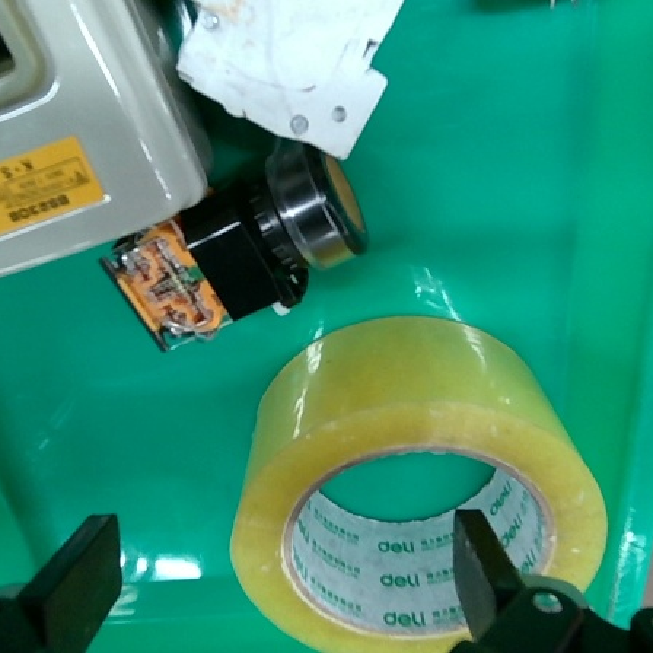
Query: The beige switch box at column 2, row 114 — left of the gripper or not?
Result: yep
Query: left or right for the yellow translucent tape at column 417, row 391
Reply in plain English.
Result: For alignment with the yellow translucent tape at column 417, row 391, the direction of travel is right.
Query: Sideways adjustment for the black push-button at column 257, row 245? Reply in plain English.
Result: In the left-right direction, the black push-button at column 257, row 245 is displaced from the claw by 0.7 centimeters to the left.
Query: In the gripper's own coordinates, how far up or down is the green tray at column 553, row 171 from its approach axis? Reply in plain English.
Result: For the arm to point straight at the green tray at column 553, row 171, its up/down shift in the gripper's own frame is 10.2 centimeters up.
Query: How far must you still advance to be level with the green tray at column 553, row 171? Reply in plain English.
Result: The axial distance from the jaws to the green tray at column 553, row 171 is 0.9 centimeters.
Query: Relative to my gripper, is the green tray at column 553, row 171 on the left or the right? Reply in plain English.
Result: Relative to the end effector, the green tray at column 553, row 171 falls on the right.
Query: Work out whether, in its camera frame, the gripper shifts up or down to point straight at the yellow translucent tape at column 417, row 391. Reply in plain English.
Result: In the camera picture, the vertical way to aim at the yellow translucent tape at column 417, row 391 is up.
